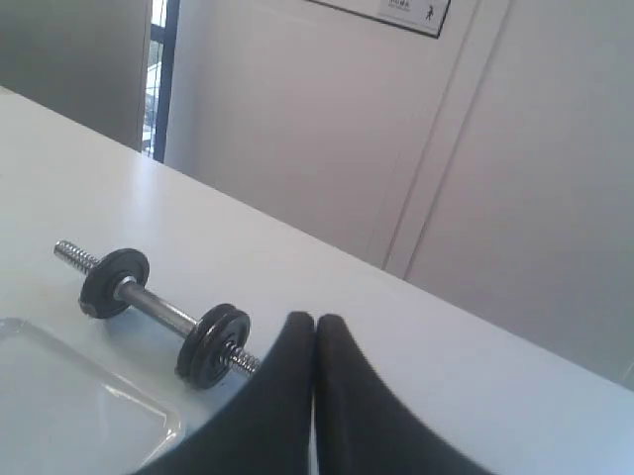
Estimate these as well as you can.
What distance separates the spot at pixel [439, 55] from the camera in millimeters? 1179 millimetres.
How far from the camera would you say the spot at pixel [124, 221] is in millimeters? 828 millimetres.
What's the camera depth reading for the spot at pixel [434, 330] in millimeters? 718 millimetres.
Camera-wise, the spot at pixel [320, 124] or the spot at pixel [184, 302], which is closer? The spot at pixel [184, 302].
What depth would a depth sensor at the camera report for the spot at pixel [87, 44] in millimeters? 1569 millimetres.
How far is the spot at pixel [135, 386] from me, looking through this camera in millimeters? 532 millimetres.
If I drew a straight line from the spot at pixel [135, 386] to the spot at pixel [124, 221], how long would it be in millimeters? 368 millimetres.
